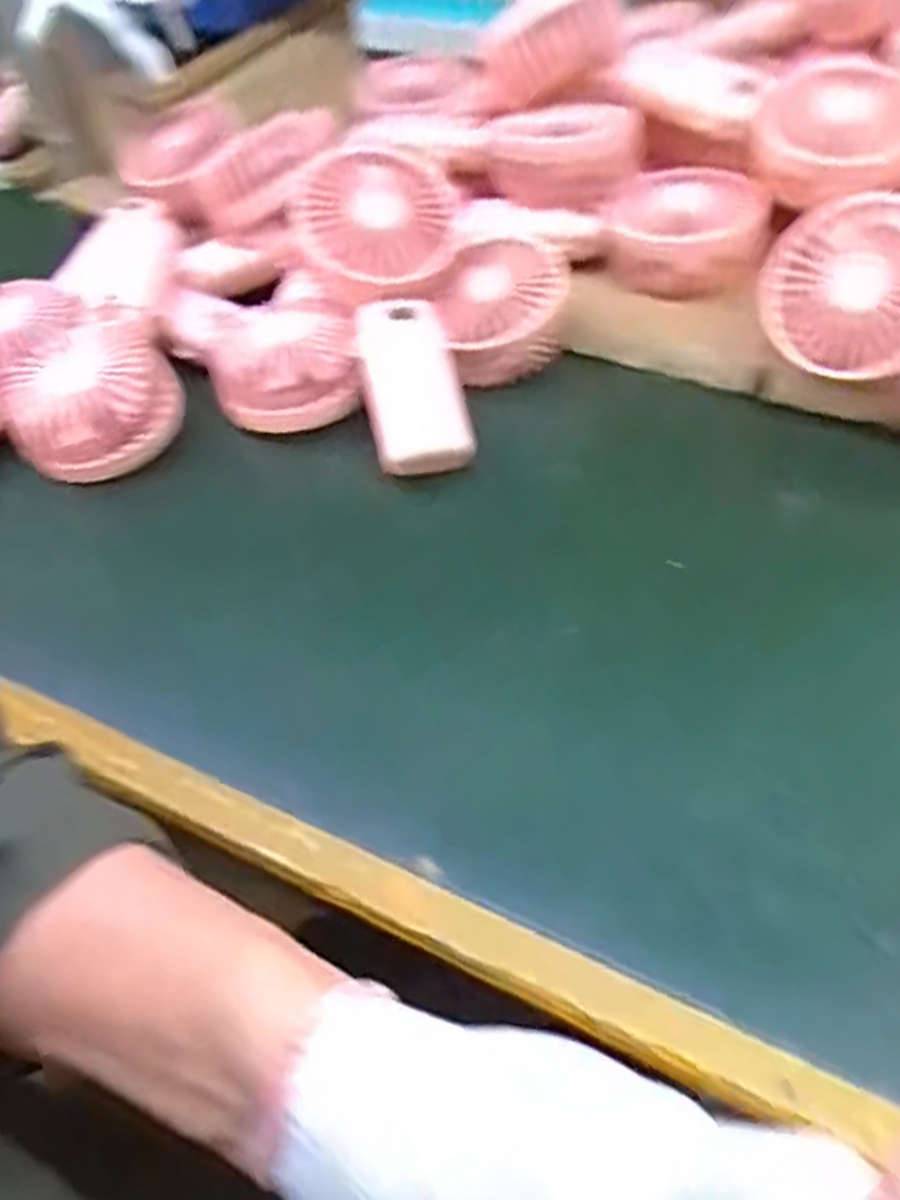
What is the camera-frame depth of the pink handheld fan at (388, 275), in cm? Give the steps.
Opposite edges: (369, 143), (396, 477)
True size across the line of sight ≈ 18.2 cm
Apparent size = sqrt((396 - 369)^2 + (477 - 143)^2) = 335 px
Focal length ≈ 900 px
Distance = focal length * true size / apparent size = 900 * 18.2 / 335 = 48.9 cm
